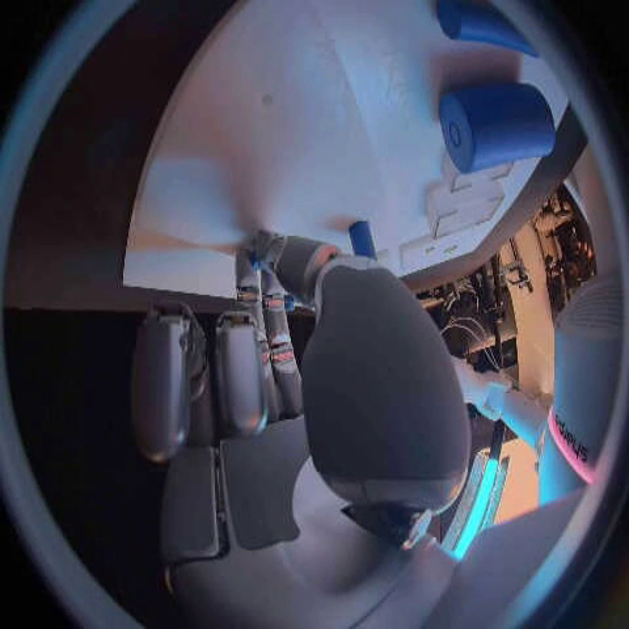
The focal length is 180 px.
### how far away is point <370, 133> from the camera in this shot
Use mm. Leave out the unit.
68

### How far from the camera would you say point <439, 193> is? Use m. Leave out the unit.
0.106

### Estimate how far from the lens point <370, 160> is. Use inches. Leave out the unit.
3.3

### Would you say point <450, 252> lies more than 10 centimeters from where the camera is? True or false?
true

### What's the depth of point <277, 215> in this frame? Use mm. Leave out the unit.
106

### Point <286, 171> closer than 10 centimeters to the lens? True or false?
true

